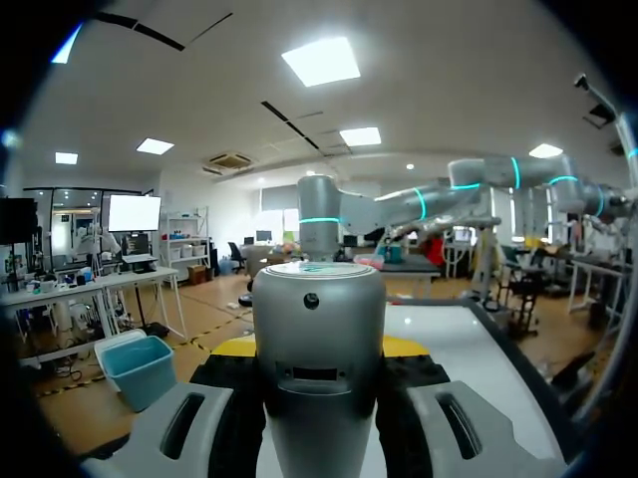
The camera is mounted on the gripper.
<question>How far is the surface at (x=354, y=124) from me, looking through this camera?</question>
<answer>~2740 millimeters</answer>
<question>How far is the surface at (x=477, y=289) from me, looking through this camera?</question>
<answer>~1904 millimeters</answer>
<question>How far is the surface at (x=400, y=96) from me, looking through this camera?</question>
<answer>~1895 millimeters</answer>
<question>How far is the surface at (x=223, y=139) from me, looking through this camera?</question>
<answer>~2860 millimeters</answer>
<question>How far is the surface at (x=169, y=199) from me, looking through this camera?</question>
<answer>~3768 millimeters</answer>
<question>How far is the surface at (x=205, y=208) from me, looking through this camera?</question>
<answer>~4506 millimeters</answer>
